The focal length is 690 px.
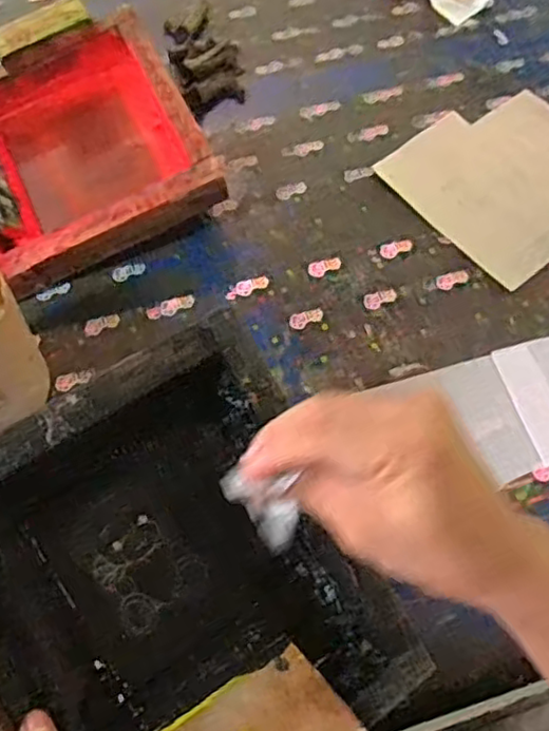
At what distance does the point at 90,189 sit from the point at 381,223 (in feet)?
0.980

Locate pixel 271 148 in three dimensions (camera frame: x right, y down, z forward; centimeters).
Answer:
(-0.4, -23.5, 75.4)

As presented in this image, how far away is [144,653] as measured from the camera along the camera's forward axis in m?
0.408

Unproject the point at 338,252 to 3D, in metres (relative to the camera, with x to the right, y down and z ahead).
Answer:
(0.063, -0.113, 0.699)

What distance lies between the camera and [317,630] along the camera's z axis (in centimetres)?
43.3

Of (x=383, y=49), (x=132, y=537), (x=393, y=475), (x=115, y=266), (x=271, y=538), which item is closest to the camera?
(x=393, y=475)

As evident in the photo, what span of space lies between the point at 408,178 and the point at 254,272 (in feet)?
0.659

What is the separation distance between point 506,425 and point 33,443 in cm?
42.4

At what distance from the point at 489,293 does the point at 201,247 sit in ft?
0.939

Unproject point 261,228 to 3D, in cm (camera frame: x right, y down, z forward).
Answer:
(-1.4, -13.9, 70.5)

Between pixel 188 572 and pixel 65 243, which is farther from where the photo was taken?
pixel 65 243

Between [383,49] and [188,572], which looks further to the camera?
[383,49]

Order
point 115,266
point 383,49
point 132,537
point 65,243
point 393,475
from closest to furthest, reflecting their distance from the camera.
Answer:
point 393,475
point 132,537
point 65,243
point 115,266
point 383,49

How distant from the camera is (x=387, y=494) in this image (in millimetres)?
294

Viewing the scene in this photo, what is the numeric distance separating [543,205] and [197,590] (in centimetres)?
53.8

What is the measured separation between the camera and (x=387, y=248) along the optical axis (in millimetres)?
706

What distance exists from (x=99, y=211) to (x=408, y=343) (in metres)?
0.313

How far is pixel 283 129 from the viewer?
2.510ft

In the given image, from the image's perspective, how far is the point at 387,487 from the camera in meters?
0.294

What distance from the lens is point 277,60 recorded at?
800 mm

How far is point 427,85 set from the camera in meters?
0.809

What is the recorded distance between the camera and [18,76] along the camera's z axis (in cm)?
69.2

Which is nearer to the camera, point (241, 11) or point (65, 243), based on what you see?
point (65, 243)
